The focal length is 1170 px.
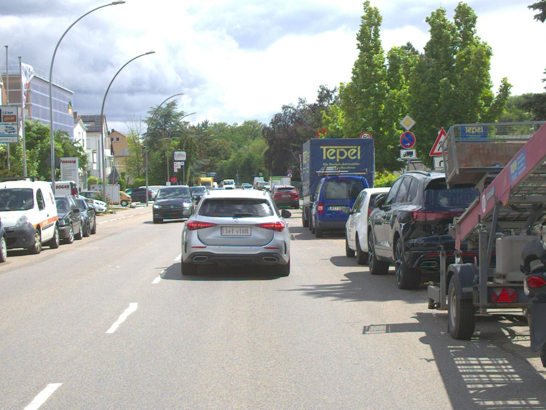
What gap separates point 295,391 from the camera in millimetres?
8843

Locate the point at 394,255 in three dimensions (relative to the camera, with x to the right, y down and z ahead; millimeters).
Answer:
(1927, 793, 18643)

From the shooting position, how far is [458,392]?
8711 mm

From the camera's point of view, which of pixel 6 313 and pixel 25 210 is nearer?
pixel 6 313

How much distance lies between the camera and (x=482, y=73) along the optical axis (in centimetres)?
5194

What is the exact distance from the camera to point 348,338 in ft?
39.3

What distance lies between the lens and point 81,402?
27.3ft

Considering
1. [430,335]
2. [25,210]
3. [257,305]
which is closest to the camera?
[430,335]

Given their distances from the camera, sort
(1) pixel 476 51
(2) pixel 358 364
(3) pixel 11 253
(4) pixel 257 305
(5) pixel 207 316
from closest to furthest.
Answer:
(2) pixel 358 364, (5) pixel 207 316, (4) pixel 257 305, (3) pixel 11 253, (1) pixel 476 51

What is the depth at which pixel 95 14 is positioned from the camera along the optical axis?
5356 cm

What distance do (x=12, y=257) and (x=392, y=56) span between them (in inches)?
1494

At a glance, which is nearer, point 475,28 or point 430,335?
point 430,335

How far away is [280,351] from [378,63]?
49.8 metres

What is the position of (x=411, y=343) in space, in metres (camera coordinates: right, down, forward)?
(1.34, 1.32, 11.34)

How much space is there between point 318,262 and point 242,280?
15.6ft

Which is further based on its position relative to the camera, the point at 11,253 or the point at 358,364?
the point at 11,253

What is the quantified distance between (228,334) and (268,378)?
2.73 metres

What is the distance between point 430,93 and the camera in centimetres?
5255

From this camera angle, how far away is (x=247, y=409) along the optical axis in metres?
8.10

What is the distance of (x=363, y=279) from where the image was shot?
1912cm

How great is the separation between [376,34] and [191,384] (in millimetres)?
51469

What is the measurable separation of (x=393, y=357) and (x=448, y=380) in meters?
1.31

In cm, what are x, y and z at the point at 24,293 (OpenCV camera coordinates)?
(-368, 129, 1725)
